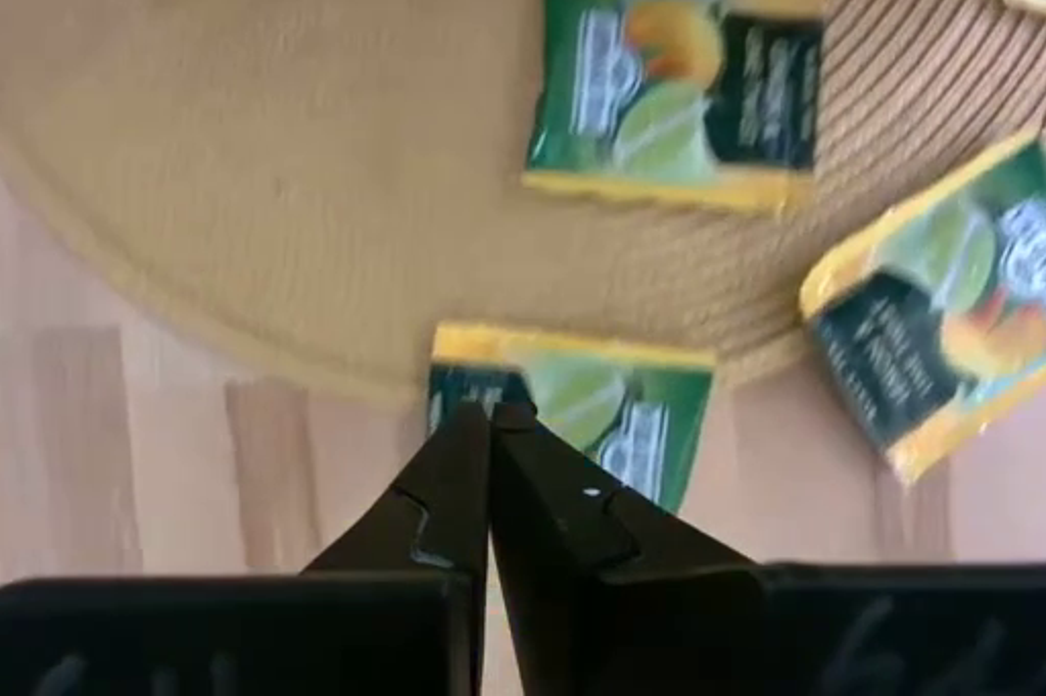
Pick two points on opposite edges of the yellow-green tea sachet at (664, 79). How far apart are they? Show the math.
True size ≈ 7.4 cm
Endpoints: (544, 70), (817, 91)
Apparent size = √((817 - 544)² + (91 - 70)²) = 274 px
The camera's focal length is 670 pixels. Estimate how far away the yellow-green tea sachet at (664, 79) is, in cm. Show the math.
Distance from the camera = focal length × true size / apparent size = 670 × 7.4 / 274 = 18.1 cm
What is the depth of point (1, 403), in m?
0.201
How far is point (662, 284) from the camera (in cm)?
18.4
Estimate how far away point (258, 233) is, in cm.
19.3
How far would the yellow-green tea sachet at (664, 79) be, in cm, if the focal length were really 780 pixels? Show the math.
Distance from the camera = focal length × true size / apparent size = 780 × 7.4 / 274 = 21.1 cm
